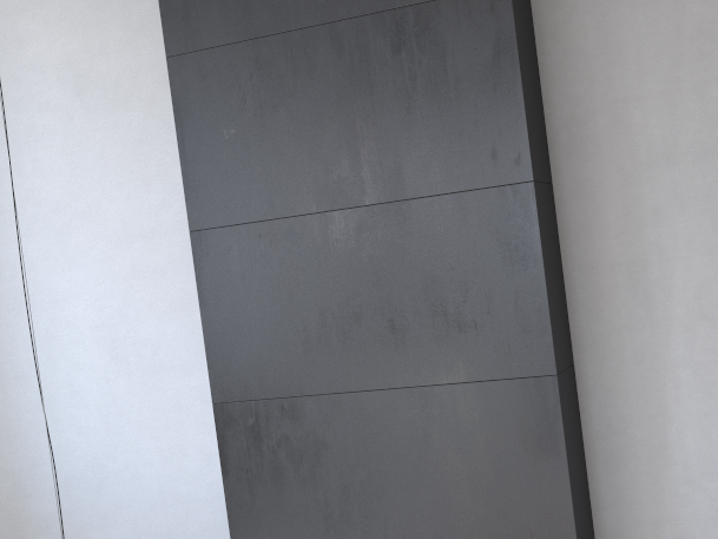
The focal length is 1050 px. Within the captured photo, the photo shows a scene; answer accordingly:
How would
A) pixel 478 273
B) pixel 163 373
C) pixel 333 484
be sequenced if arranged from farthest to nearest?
1. pixel 163 373
2. pixel 333 484
3. pixel 478 273

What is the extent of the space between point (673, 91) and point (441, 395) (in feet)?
4.86

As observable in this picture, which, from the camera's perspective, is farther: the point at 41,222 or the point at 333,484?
the point at 41,222

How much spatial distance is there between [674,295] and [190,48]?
2.22 metres

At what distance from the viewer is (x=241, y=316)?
4403 mm

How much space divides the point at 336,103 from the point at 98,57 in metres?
1.42

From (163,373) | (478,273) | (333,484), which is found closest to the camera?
(478,273)

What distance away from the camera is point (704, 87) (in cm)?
393

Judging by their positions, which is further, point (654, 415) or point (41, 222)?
point (41, 222)

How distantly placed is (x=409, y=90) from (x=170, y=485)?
7.25 ft

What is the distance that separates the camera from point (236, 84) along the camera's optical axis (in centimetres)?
436

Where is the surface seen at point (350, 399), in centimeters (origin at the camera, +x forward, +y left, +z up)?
(423, 3, -52)

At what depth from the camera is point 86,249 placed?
16.7 ft

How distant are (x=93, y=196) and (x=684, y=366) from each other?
282 centimetres

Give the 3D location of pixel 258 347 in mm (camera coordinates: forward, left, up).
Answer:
(4379, 414, -324)

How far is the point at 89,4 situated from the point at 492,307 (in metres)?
2.46

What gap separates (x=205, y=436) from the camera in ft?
16.0

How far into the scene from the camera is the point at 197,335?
486 cm

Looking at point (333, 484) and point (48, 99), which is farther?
point (48, 99)

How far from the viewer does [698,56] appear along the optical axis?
3.94 m

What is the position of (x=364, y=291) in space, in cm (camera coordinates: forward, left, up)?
(418, -2, -9)

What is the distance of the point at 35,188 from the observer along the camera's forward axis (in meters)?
5.18

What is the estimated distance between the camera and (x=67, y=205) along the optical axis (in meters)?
5.11
